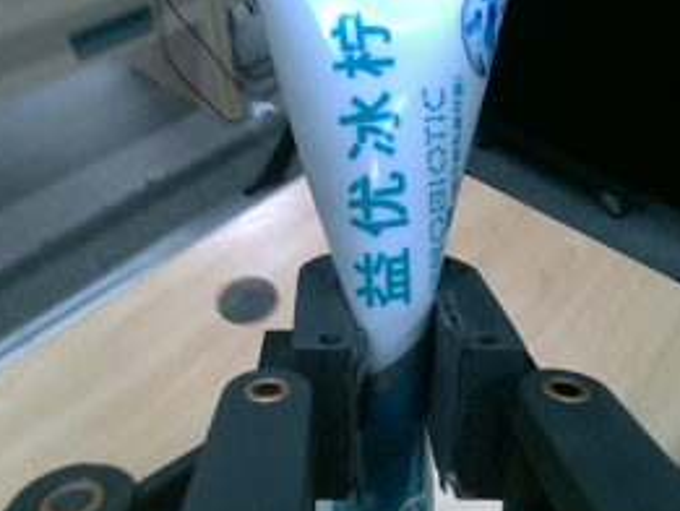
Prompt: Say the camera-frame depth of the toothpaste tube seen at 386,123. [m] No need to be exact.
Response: Approximately 0.07 m

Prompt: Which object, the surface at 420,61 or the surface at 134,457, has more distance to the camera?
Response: The surface at 134,457

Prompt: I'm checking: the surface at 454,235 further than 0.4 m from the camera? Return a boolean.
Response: True

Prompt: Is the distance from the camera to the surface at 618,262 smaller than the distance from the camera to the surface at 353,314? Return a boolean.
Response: False

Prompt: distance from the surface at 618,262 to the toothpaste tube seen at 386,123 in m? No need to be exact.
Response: Approximately 0.46 m

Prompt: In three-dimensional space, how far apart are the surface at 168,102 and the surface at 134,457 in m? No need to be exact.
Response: Approximately 1.62 m

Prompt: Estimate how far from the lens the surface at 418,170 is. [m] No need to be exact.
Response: Approximately 0.08 m

